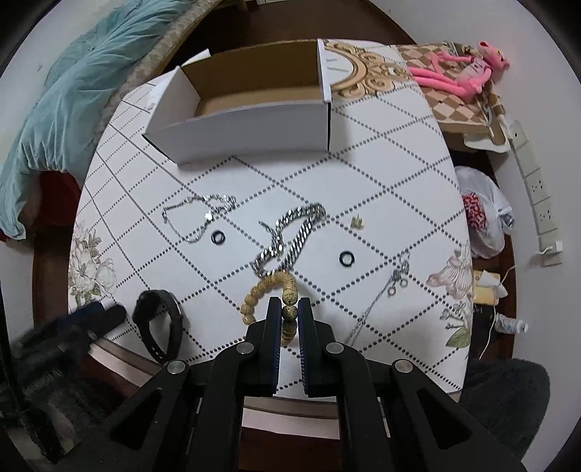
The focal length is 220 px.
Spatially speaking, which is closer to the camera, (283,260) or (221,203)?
(283,260)

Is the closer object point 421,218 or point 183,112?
point 421,218

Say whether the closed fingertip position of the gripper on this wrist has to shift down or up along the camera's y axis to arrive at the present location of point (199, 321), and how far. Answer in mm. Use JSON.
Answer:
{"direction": "down", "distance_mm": 35}

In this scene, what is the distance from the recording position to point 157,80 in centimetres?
29.8

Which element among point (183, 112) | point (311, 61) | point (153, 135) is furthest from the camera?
point (183, 112)

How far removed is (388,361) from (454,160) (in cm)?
77.4

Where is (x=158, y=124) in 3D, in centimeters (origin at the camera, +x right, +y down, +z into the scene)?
(-14.1, -13.3, 18.5)

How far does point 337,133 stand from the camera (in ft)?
0.702

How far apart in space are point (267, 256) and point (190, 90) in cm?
24.3

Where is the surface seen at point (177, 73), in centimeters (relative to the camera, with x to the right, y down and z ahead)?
(-13.9, -21.6, 18.9)

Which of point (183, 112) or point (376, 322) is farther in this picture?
point (183, 112)

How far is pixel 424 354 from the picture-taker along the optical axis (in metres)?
0.162

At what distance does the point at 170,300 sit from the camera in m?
0.192

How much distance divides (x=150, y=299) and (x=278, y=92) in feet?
0.930

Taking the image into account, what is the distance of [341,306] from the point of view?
0.183 m

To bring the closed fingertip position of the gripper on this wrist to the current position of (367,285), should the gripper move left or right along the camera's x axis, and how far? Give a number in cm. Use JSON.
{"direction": "right", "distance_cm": 6.6}

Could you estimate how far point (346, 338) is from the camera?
0.176 m

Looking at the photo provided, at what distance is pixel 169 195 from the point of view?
0.228 meters

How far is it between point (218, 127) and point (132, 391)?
0.327 m

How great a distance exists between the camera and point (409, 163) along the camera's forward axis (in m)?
0.197

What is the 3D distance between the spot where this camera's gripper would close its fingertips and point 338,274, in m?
0.073

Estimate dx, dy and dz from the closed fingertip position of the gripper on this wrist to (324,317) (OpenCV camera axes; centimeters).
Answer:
(3.0, 2.3, 5.3)

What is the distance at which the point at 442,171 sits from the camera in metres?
0.190

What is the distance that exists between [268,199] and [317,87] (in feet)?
0.540

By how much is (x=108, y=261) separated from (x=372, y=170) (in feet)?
1.114

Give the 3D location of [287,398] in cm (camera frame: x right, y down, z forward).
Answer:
(-0.1, 13.9, 17.2)

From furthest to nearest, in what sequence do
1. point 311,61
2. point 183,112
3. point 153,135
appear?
1. point 183,112
2. point 311,61
3. point 153,135
